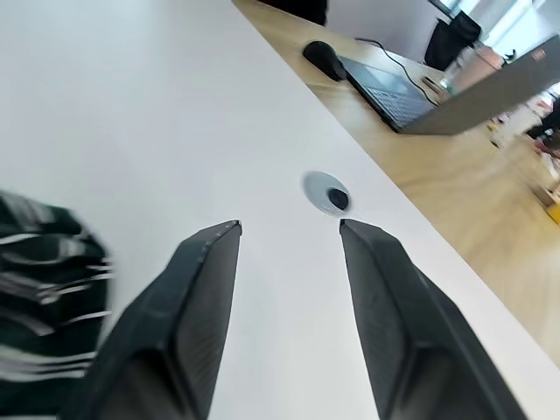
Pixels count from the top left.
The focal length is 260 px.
Planning a pinch grasp: is the mouse narrower than the 6 centimetres finger gap? Yep
how long is the thing, the mouse
Round it. Tell me briefly. 9 centimetres, roughly.
